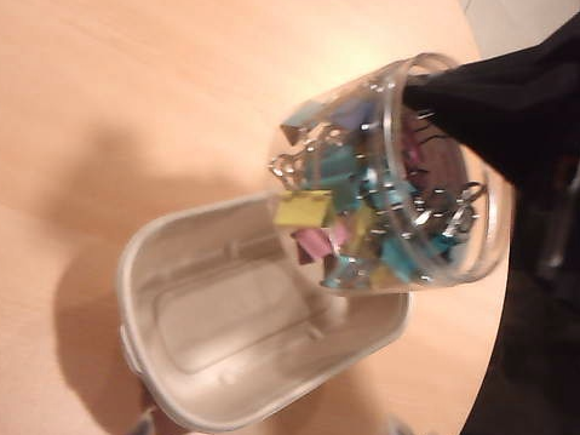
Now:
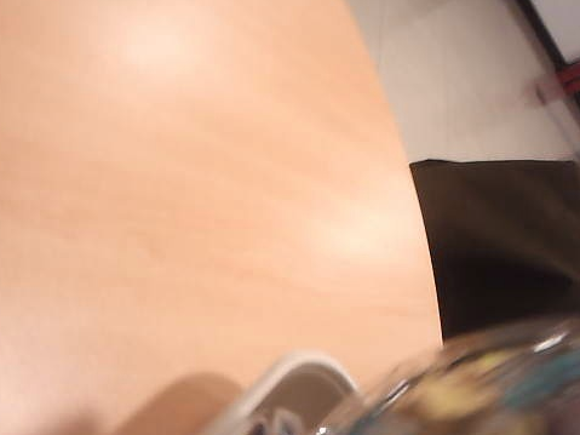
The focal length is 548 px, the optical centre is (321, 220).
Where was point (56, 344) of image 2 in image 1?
[209, 152]
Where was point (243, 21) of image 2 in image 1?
[357, 10]
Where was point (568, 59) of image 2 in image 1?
out of view
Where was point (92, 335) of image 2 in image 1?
[228, 154]
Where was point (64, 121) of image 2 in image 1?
[229, 49]
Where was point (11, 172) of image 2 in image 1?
[198, 67]
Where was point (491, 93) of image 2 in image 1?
out of view
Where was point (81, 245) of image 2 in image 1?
[229, 110]
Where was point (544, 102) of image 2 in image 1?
out of view
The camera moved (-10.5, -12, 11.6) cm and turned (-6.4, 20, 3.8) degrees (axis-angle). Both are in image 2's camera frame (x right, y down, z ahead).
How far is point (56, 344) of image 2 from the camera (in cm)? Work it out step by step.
In image 1: (209, 152)
Lens distortion: small
With the camera's turn undone = (209, 152) rotated by (6.4, -20, -3.8) degrees = (-29, 89)
Parallax in y = 89 - 344 = -255 px
Pixels from centre = 89 - 220 = -131 px
Depth = (focal length × move down - pixels from centre × move ahead) / parallax = (548 × (-12) - (-131) × 11.6) / (-255) = (-6576 - (-1519.6)) / (-255) = -5056.4 / (-255) = 19.8 cm
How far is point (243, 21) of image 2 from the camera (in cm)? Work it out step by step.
In image 1: (357, 10)
Lens distortion: small
With the camera's turn undone = (357, 10) rotated by (6.4, -20, -3.8) degrees = (140, -71)
Parallax in x = 140 - 243 = -103 px
Pixels from centre = 140 - 321 = -181 px
Depth = (focal length × move right - pixels from centre × move ahead) / parallax = (548 × (-10.5) - (-181) × 11.6) / (-103) = (-5754 - (-2099.6)) / (-103) = -3654.4 / (-103) = 35.5 cm
